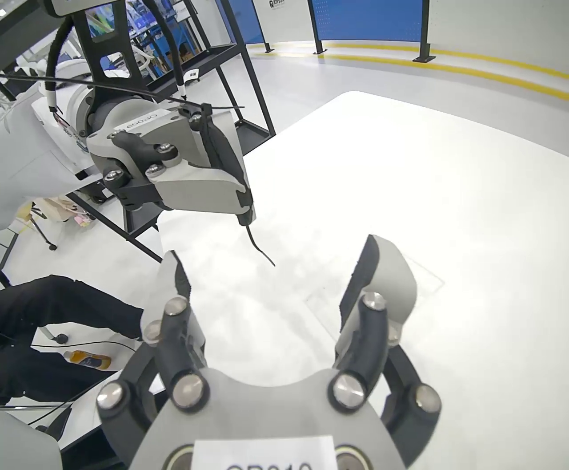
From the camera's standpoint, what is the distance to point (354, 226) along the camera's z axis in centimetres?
31.1

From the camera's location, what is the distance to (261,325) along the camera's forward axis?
27.0 centimetres

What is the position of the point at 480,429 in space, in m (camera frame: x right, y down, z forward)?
(0.168, 0.164, 0.155)

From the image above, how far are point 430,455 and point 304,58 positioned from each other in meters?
2.99

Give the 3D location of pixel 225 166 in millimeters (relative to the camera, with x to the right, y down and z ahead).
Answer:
(-29, -35, 123)

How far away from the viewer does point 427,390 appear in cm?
7.2

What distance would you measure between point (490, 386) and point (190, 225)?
0.46 m

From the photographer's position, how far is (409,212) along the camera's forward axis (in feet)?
0.96

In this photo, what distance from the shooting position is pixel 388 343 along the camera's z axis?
0.07 metres

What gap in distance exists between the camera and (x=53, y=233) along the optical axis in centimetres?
175.6

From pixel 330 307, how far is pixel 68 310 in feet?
2.51

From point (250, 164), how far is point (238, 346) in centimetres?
36.5

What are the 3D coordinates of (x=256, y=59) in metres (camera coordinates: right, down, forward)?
(-0.278, -2.299, 2.863)

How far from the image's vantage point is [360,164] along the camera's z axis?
0.38m

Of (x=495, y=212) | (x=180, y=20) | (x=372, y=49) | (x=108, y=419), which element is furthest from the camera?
(x=180, y=20)

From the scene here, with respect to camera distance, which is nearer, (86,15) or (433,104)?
(86,15)

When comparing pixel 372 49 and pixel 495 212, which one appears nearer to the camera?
pixel 495 212

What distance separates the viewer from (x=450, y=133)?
344 mm

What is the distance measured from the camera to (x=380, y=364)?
0.07 metres

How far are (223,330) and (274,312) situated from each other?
70 millimetres

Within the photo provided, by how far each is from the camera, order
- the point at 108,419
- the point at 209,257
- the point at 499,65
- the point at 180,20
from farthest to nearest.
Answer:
the point at 180,20 → the point at 499,65 → the point at 209,257 → the point at 108,419

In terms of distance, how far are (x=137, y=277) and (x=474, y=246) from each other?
1359mm

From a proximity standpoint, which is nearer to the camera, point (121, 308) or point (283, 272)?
point (283, 272)
